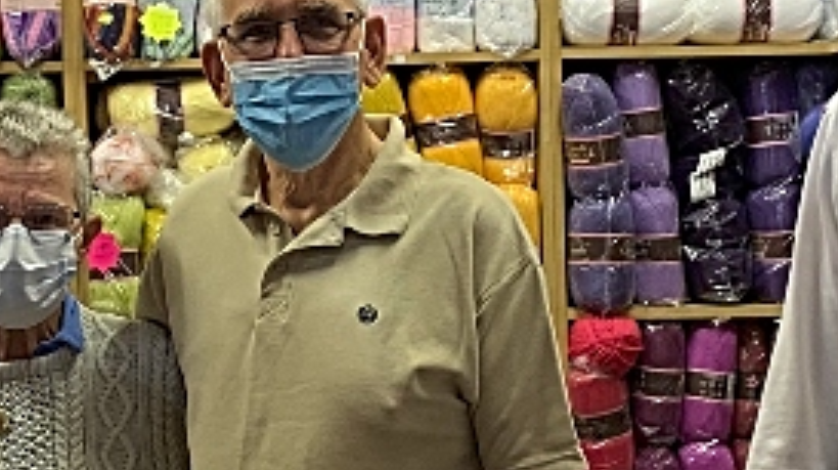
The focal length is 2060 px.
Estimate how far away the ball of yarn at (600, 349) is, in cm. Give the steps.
Endpoints: (567, 345), (643, 345)
Actual size ≈ 14.1 cm
Size in pixels = 643 − 567 = 76 px
Distance = focal length × actual size ÷ size in pixels = 2060 × 14.1 ÷ 76 = 382.2 cm
